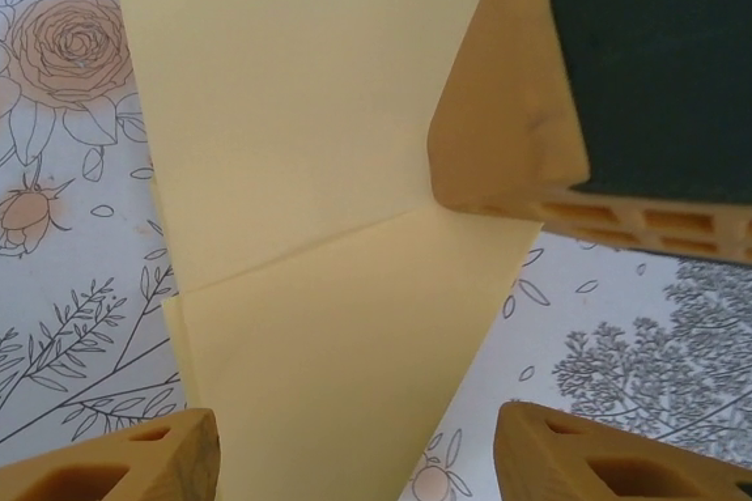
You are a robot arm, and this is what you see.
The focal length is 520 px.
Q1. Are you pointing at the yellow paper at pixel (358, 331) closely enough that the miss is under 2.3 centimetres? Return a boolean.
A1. true

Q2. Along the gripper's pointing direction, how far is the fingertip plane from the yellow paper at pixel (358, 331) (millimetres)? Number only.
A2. 16

